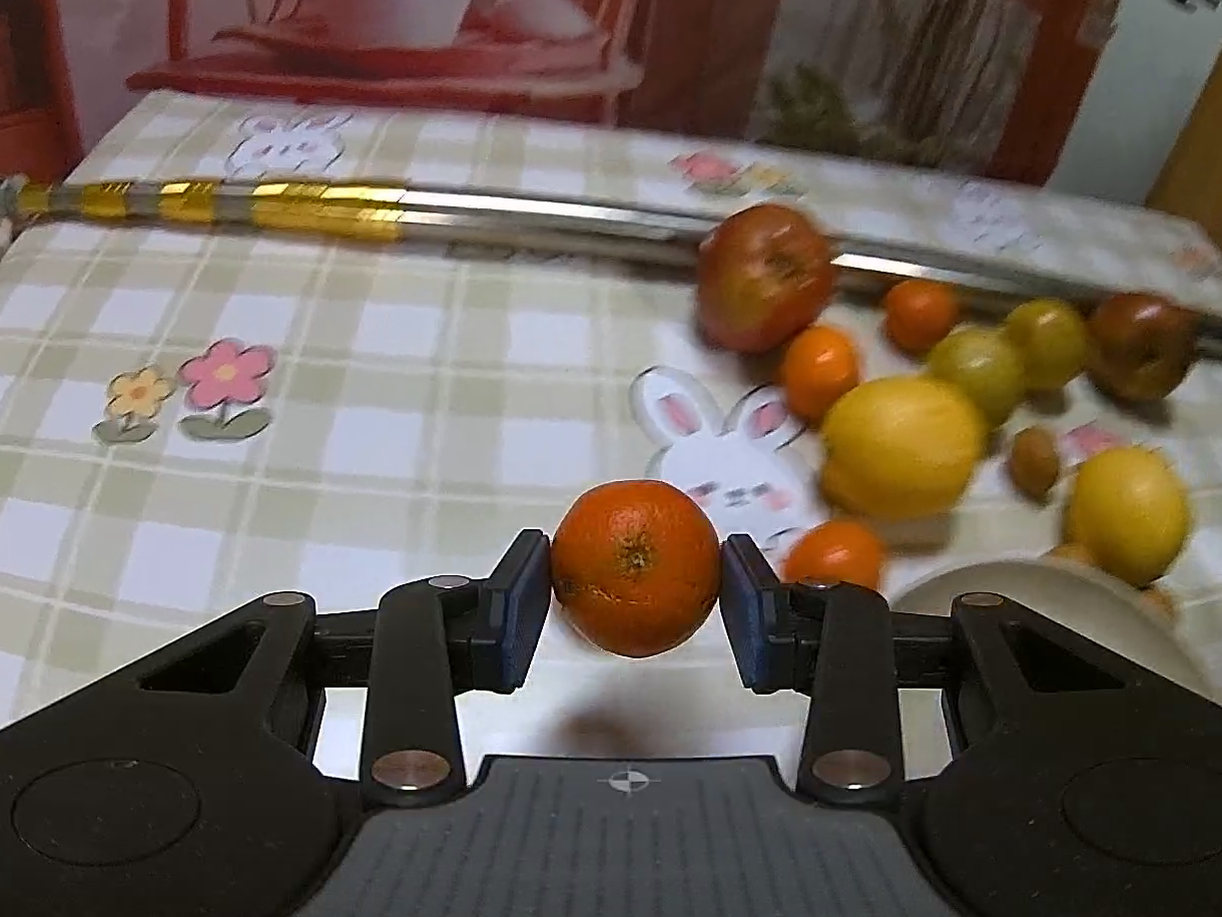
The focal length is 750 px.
Judged by distance to the camera, the red apple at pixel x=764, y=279 versus the tangerine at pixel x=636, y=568 is farther.
In this shot, the vertical image direction of the red apple with respect to the tangerine is up.
